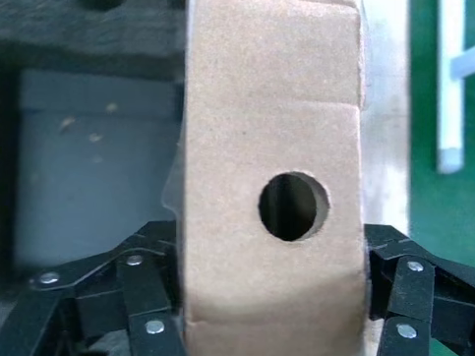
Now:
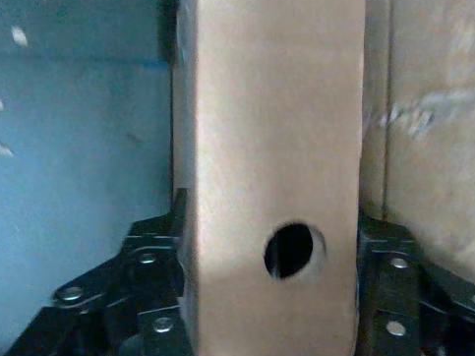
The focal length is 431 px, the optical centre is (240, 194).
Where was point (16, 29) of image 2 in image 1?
[112, 104]
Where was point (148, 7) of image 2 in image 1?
[172, 94]
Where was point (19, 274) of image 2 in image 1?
[98, 224]
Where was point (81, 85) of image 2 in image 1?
[137, 130]
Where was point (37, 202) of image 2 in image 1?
[111, 187]
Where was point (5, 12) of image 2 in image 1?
[106, 96]
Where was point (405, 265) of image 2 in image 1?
on the gripper
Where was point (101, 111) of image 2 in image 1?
[146, 143]
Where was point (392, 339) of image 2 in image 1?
on the gripper
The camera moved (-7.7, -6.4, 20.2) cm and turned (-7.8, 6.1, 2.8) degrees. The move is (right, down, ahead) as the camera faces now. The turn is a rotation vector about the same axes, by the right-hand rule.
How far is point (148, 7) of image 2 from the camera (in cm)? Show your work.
Match in image 1: (172, 94)
Lens distortion: small
Without the rotation = (172, 94) rotated by (7.8, -6.1, -2.8) degrees = (113, 31)
Parallax in x = 113 − 148 = -35 px
Pixels from centre = 113 − 240 = -127 px
Depth = (focal length × move right − pixels from centre × move ahead) / parallax = (431 × (-7.7) − (-127) × 20.2) / (-35) = (-3318.7 − (-2565.4)) / (-35) = -753.3 / (-35) = 21.5 cm
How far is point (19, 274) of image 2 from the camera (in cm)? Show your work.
Match in image 1: (98, 224)
Lens distortion: small
Without the rotation = (98, 224) rotated by (7.8, -6.1, -2.8) degrees = (46, 174)
Parallax in y = 174 − 274 = -100 px
Pixels from centre = 174 − 194 = -20 px
Depth = (focal length × move down − pixels from centre × move ahead) / parallax = (431 × (-6.4) − (-20) × 20.2) / (-100) = (-2758.4 − (-404)) / (-100) = -2354.4 / (-100) = 23.5 cm
